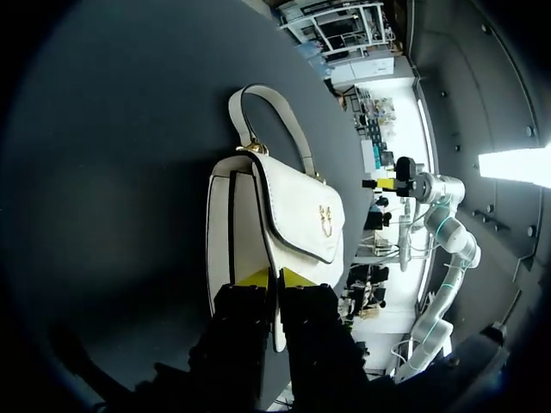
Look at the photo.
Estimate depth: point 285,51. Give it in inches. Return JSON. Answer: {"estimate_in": 11.1}
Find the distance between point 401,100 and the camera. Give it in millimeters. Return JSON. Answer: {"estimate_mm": 3933}
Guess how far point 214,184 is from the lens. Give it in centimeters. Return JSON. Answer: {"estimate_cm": 12.6}
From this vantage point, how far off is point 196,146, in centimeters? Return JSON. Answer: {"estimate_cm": 12.8}
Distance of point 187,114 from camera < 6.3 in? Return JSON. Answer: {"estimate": true}
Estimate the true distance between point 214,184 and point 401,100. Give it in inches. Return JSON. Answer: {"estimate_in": 250.9}
